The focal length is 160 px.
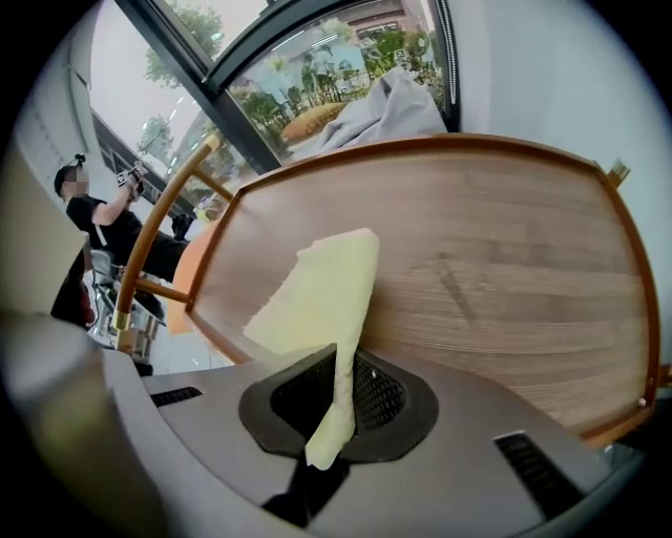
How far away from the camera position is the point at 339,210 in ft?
0.533

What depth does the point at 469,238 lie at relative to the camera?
102 millimetres

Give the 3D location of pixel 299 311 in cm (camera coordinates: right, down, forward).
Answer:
(-3.8, 3.8, 13.3)

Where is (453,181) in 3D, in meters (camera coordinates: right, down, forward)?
(0.105, -0.082, 0.123)

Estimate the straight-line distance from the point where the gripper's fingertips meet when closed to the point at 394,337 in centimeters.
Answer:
4.3

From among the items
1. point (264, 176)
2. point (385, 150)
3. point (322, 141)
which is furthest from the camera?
point (322, 141)

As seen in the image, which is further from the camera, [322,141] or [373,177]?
[322,141]

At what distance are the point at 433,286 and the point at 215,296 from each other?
0.279 metres

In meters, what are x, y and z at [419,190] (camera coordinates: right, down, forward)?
(0.073, -0.073, 0.134)

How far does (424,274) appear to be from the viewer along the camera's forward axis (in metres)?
0.107

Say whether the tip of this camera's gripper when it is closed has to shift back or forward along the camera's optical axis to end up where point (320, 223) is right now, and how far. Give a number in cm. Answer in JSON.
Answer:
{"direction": "forward", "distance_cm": 6.0}

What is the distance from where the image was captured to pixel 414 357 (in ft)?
0.309

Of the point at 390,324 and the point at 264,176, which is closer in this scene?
the point at 390,324

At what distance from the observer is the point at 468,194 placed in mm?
112

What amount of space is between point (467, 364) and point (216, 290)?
1.005ft

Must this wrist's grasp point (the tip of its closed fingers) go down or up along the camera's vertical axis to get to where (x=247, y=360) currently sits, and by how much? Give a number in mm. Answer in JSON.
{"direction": "down", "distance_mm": 44}

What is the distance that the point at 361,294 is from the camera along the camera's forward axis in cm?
10.1

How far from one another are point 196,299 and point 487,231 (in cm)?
41.6

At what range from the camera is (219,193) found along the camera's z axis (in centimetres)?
27.0

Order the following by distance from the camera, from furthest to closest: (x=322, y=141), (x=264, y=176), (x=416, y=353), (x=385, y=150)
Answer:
1. (x=322, y=141)
2. (x=264, y=176)
3. (x=385, y=150)
4. (x=416, y=353)

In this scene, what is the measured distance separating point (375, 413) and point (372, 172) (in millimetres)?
213

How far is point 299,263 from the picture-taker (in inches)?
5.76

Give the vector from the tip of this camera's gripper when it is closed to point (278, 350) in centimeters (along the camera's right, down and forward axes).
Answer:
(-5.2, 2.3, 2.3)

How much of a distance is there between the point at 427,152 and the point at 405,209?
0.091 m

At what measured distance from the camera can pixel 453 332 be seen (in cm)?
8.7

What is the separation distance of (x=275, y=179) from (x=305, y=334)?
26.7 centimetres

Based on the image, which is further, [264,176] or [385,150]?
[264,176]
